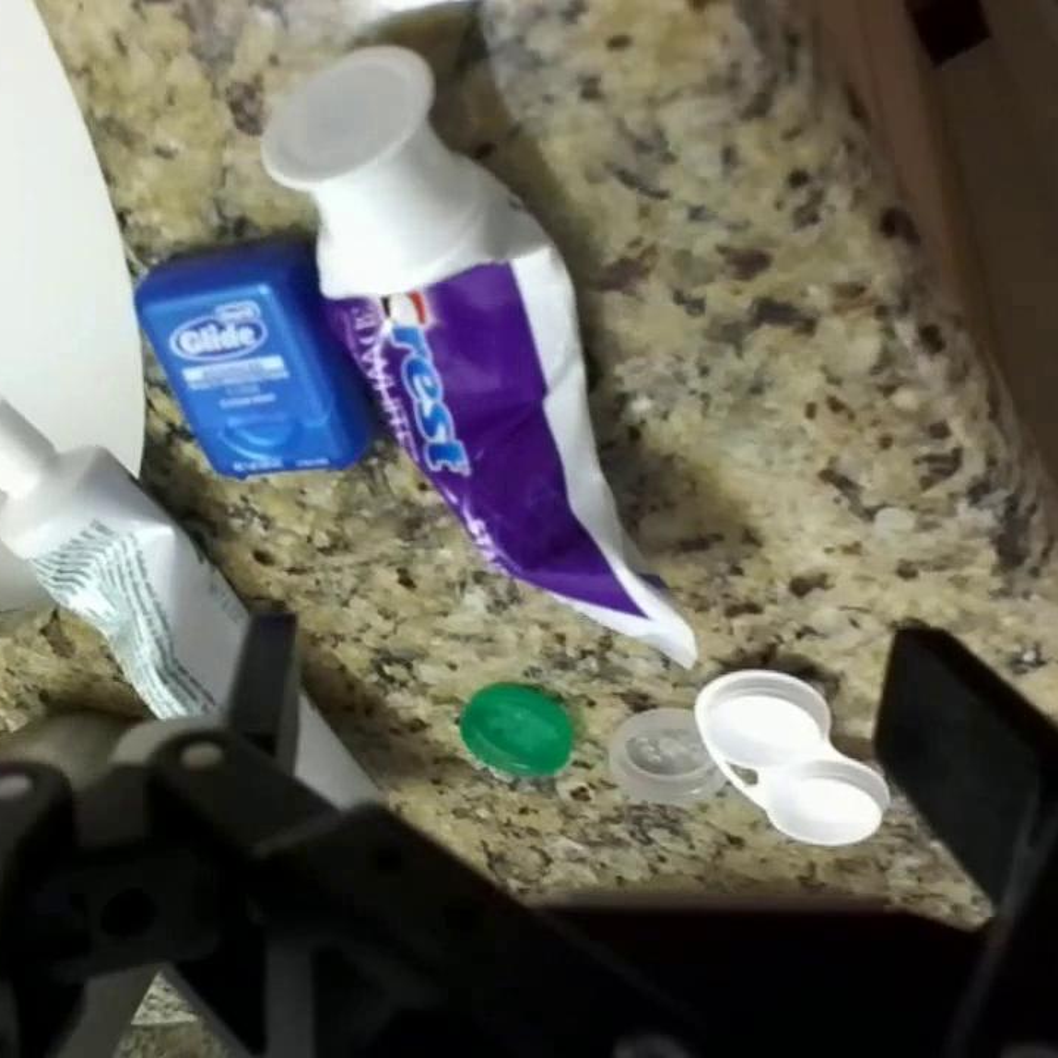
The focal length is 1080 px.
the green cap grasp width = 1.3 inches
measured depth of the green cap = 12.1 inches
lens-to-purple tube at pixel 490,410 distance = 8.4 inches
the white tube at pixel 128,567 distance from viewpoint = 10.8 inches
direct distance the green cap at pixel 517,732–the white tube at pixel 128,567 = 4.7 inches
